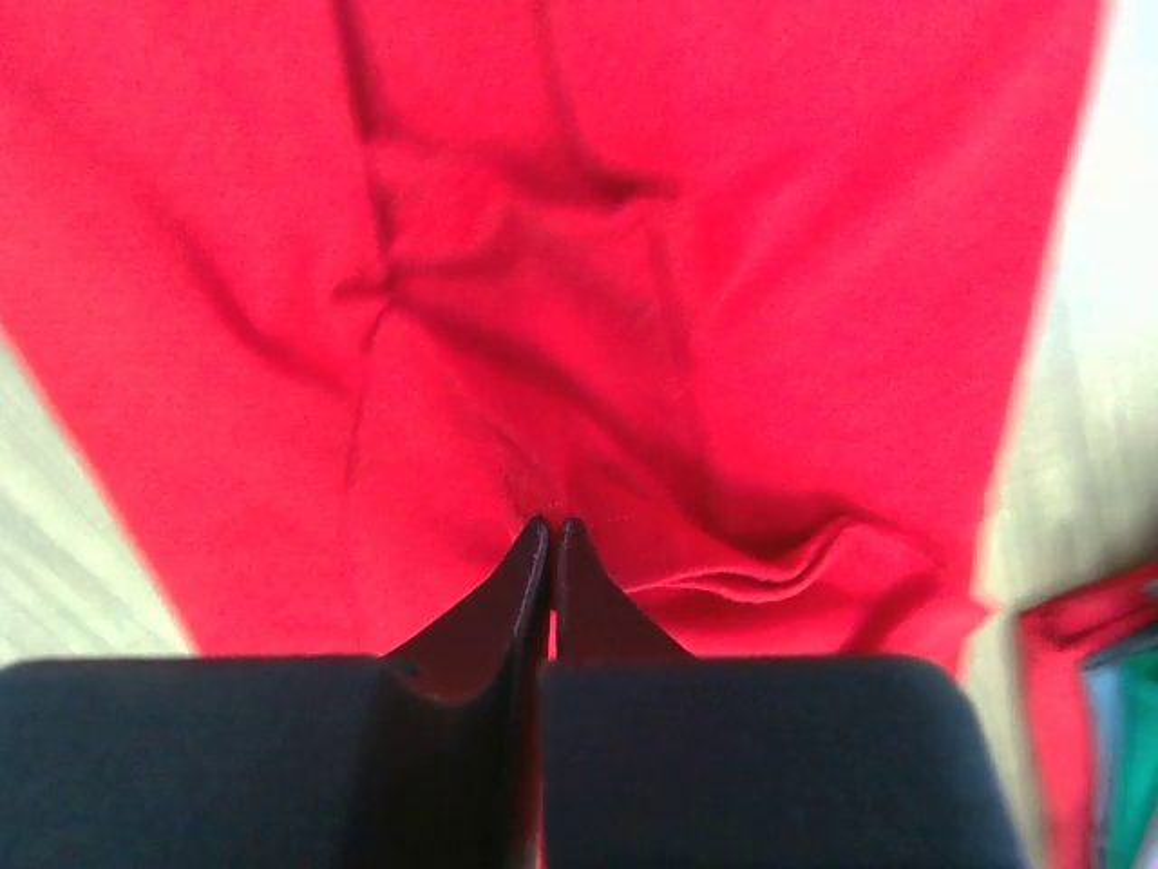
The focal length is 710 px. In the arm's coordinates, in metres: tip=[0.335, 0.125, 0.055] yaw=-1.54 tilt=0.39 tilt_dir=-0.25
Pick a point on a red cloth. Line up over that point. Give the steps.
Red cloth: at (380, 281)
Where the gripper would land: (545, 465)
Offset right in the picture ~ -0.033 m
Offset up in the picture ~ 0.046 m
Picture right, in the arm's axes = (cos(yaw), sin(yaw)) = (cos(-1.54), sin(-1.54)) = (0.031, -1.000)
Picture up, in the arm's axes = (-sin(yaw), cos(yaw)) = (1.000, 0.031)
Move = offset right * picture right + offset up * picture up = -0.033 * (0.031, -1.000) + 0.046 * (1.000, 0.031) = (0.045, 0.034) m
Target = tip + move = (0.335, 0.125) + (0.045, 0.034) = (0.380, 0.159) m
Distance to move = sqrt(0.045**2 + 0.034**2) = 0.056 m
Lined up already (within 0.02 m)? 0.056 >= 0.02, so no
